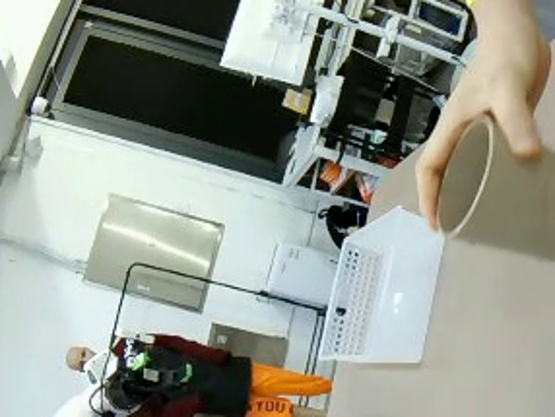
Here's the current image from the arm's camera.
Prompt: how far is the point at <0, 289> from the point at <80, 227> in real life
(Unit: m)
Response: 0.64 metres.

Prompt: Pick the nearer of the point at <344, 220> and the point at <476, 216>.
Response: The point at <476, 216>.

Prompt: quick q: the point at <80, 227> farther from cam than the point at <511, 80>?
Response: Yes.

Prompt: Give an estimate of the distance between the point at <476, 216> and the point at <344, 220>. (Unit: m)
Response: 3.69 metres.

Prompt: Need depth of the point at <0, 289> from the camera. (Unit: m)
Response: 4.21 metres.

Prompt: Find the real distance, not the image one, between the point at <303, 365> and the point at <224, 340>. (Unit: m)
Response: 0.54 metres.

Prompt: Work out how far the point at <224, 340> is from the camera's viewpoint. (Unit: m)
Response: 4.40 metres.

